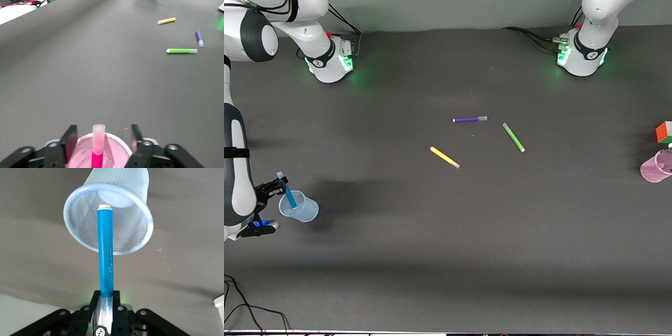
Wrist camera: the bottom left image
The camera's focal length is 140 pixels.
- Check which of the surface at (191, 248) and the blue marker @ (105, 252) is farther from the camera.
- The surface at (191, 248), I'd say.
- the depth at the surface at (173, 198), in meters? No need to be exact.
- Around 0.20 meters.
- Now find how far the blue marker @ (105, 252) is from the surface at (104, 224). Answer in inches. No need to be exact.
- Best guess: 1 inch.
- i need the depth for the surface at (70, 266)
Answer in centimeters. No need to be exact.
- Close to 42 centimeters.
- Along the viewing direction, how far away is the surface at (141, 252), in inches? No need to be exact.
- The camera is 12 inches from the surface at (141, 252).
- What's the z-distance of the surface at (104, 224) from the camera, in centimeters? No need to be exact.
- 13 centimeters or so.
